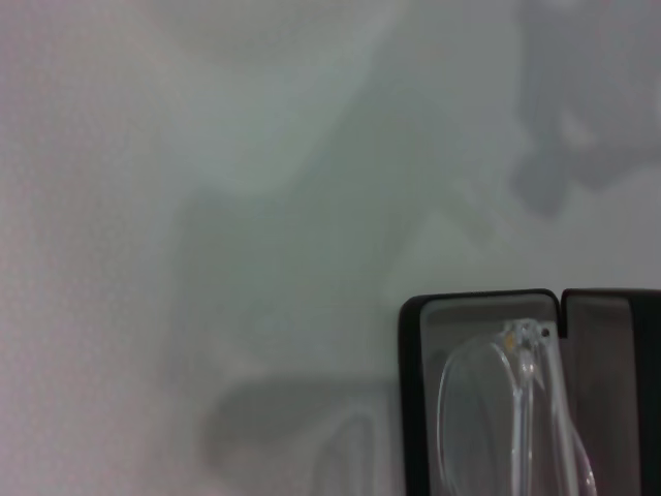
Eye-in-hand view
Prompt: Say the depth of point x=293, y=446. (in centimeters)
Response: 21.4 centimeters

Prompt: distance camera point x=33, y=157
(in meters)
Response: 0.189 meters

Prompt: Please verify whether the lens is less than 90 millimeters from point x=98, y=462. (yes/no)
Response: no

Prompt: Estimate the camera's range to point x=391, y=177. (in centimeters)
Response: 23.7 centimeters

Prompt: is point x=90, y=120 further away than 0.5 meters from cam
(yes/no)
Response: no

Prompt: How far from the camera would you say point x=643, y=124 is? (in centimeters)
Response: 30.0 centimeters

